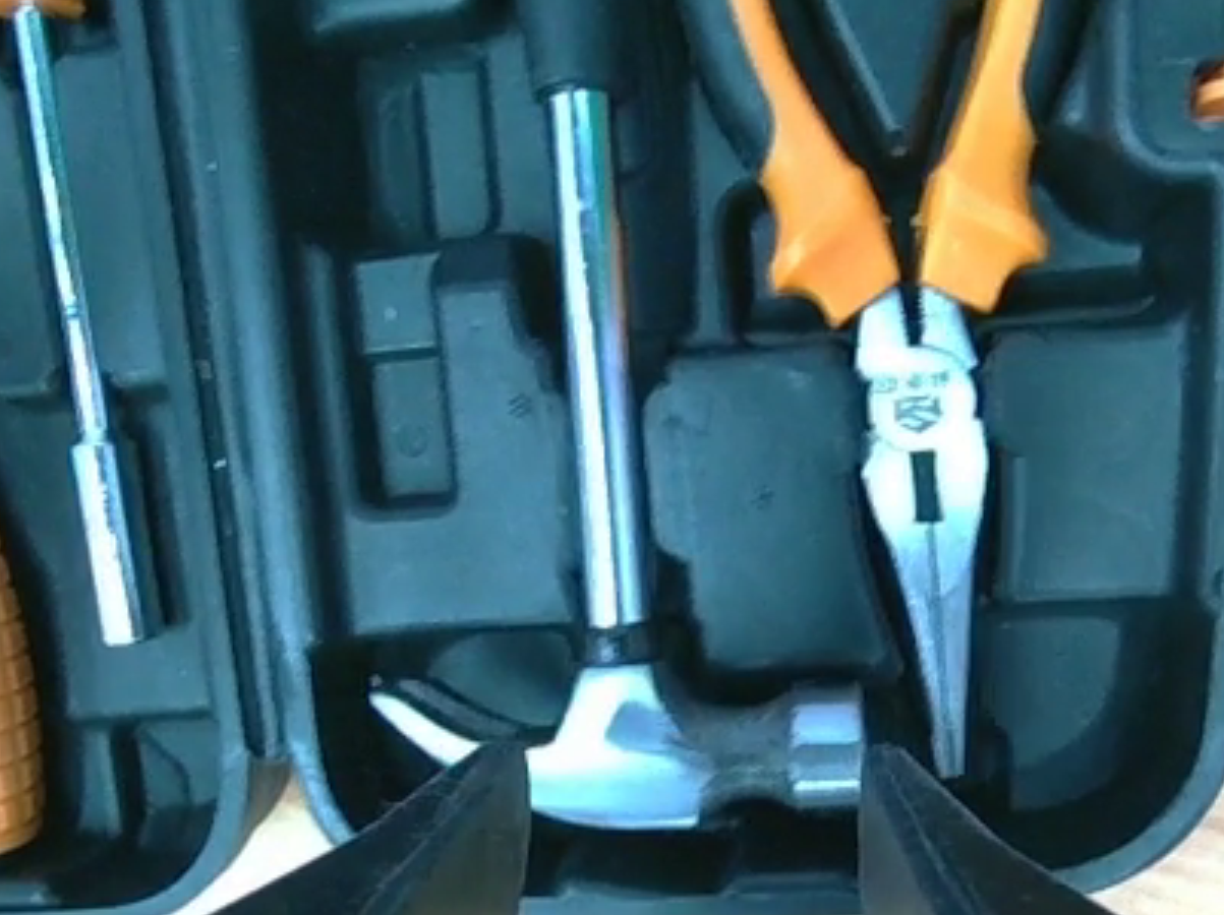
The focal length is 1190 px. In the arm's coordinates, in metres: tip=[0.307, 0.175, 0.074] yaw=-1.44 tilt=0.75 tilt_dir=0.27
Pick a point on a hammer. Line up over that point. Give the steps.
Hammer: at (639, 757)
Going straight down, the gripper lands at: (720, 732)
Offset right in the picture ≈ -0.011 m
Offset up in the picture ≈ -0.004 m
Picture right, in the arm's axes = (cos(yaw), sin(yaw)) = (cos(-1.44), sin(-1.44)) = (0.130, -0.991)
Picture up, in the arm's axes = (-sin(yaw), cos(yaw)) = (0.991, 0.130)
Move = offset right × picture right + offset up × picture up = -0.011 × (0.130, -0.991) + (-0.004) × (0.991, 0.130) = (-0.005, 0.010) m
Goal = tip + move = (0.307, 0.175) + (-0.005, 0.010) = (0.302, 0.185) m
Length of the move = √((-0.005)² + 0.010²) = 0.011 m
Lined up to begin with (within 0.02 m)? 0.011 < 0.02, so yes
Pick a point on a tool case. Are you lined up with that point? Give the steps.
Tool case: at (306, 141)
Going straight down, the gripper lands at: (720, 732)
Offset right in the picture ≈ -0.065 m
Offset up in the picture ≈ 0.088 m
Picture right, in the arm's axes = (cos(yaw), sin(yaw)) = (cos(-1.44), sin(-1.44)) = (0.130, -0.991)
Picture up, in the arm's axes = (-sin(yaw), cos(yaw)) = (0.991, 0.130)
Move = offset right × picture right + offset up × picture up = -0.065 × (0.130, -0.991) + 0.088 × (0.991, 0.130) = (0.079, 0.076) m
Goal = tip + move = (0.307, 0.175) + (0.079, 0.076) = (0.386, 0.251) m
Length of the move = √(0.079² + 0.076²) = 0.110 m
Lined up (within 0.02 m)? 0.110 ≥ 0.02, so no
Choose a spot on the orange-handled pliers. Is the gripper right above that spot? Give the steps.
Orange-handled pliers: at (978, 230)
Going straight down, the gripper lands at: (720, 732)
Offset right in the picture ≈ 0.036 m
Offset up in the picture ≈ 0.072 m
Picture right, in the arm's axes = (cos(yaw), sin(yaw)) = (cos(-1.44), sin(-1.44)) = (0.130, -0.991)
Picture up, in the arm's axes = (-sin(yaw), cos(yaw)) = (0.991, 0.130)
Move = offset right × picture right + offset up × picture up = 0.036 × (0.130, -0.991) + 0.072 × (0.991, 0.130) = (0.076, -0.026) m
Goal = tip + move = (0.307, 0.175) + (0.076, -0.026) = (0.383, 0.149) m
Length of the move = √(0.076² + (-0.026)²) = 0.080 m
Lined up (within 0.02 m)? 0.080 ≥ 0.02, so no
